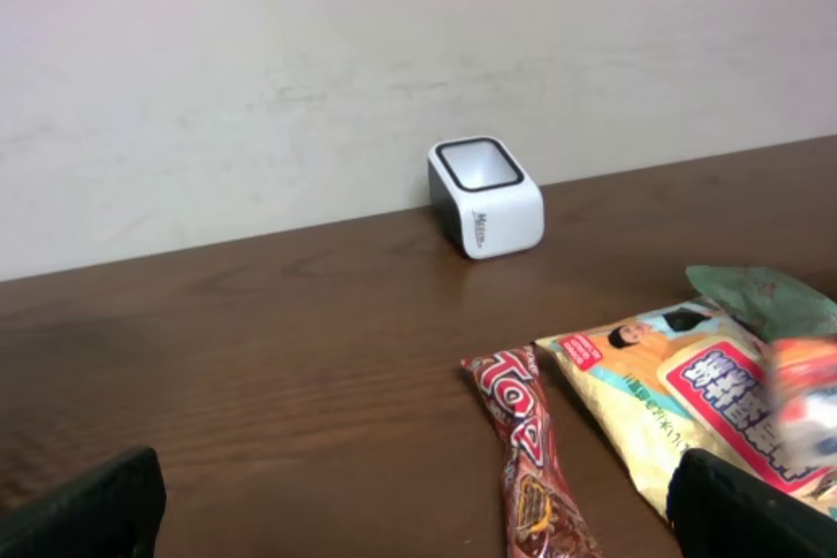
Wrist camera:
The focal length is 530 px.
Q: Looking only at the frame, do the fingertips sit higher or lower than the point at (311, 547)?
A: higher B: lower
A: A
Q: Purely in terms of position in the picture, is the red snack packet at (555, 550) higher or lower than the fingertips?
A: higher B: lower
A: B
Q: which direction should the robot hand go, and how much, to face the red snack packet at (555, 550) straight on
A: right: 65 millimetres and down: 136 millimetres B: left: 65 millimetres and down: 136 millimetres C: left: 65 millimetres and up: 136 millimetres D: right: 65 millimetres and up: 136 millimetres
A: A
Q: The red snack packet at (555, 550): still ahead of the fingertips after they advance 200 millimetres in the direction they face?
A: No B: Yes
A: A
